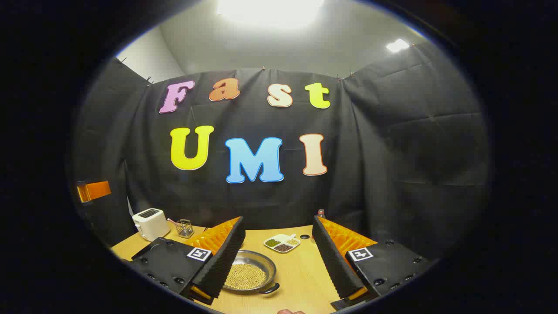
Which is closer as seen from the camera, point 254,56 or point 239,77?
point 239,77

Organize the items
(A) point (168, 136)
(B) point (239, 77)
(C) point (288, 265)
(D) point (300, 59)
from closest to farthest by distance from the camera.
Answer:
1. (C) point (288, 265)
2. (A) point (168, 136)
3. (B) point (239, 77)
4. (D) point (300, 59)

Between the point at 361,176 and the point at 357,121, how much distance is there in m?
0.45

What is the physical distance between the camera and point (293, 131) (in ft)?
2.97

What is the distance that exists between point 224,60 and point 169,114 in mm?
951

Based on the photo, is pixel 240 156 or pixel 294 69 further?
pixel 294 69

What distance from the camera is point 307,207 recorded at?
882mm

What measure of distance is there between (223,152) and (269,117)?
395 mm

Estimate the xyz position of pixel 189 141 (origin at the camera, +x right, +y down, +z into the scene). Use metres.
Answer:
(-0.595, -0.139, 0.780)

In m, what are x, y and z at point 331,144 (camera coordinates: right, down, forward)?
(0.360, -0.128, 0.938)

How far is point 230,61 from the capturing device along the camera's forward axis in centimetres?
105.9

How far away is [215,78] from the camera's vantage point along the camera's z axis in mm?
838

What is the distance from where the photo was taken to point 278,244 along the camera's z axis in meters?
0.58

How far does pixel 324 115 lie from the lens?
3.120 feet

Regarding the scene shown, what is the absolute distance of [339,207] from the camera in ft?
2.81

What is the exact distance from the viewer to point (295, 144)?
90.0 cm

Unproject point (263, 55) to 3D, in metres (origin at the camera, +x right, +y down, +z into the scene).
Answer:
(-0.162, -1.197, 1.017)

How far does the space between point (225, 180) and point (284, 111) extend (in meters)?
0.64

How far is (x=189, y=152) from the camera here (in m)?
0.78

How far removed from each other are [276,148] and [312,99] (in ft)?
1.70

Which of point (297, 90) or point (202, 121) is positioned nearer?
point (202, 121)

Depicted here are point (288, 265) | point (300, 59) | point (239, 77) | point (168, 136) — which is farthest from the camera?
point (300, 59)
